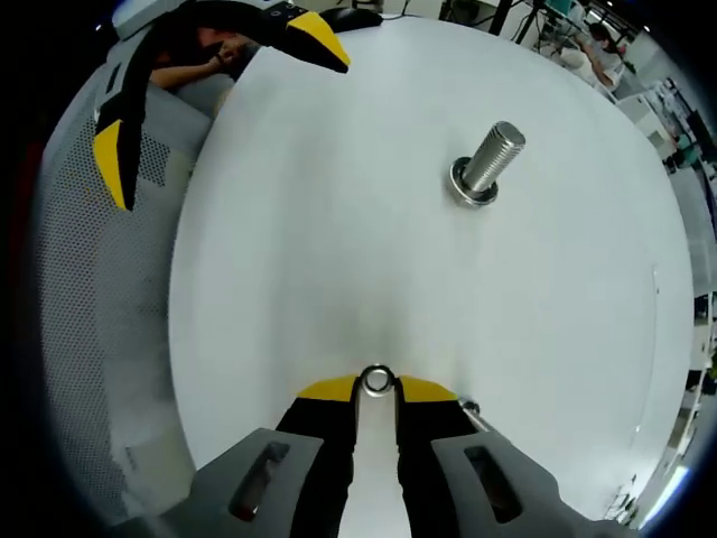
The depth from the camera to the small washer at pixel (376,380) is 12.5 cm.
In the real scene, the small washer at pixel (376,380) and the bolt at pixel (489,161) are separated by 13.6 cm, point to point.
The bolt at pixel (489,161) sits 10.5 cm from the camera.
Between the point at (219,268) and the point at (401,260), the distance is 12.3 cm.
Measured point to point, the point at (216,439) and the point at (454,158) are 28.1 cm apart.
